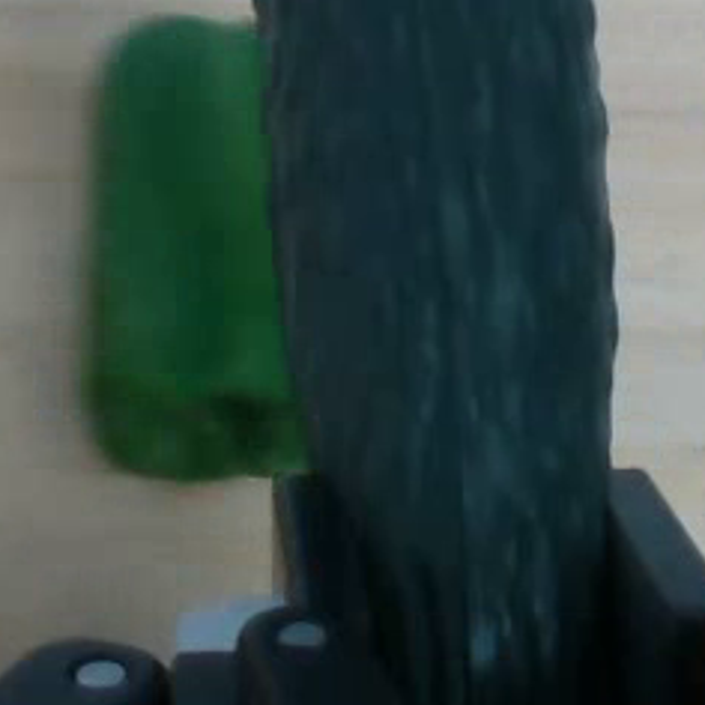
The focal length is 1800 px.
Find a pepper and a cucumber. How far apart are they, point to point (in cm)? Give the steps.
Pepper: at (183, 255), depth: about 30.3 cm
Cucumber: at (431, 195), depth: about 17.5 cm
Difference in the image plane: about 2.4 cm
Depth difference = 30.3 - 17.5 = 12.8 cm
Straight-line distance = sqrt(difference in the image plane^2 + depth difference^2) = sqrt(2.4^2 + 12.8^2) = 13.0 cm
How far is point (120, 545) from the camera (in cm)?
34.6
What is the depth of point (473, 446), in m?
0.17
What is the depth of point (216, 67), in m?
0.32
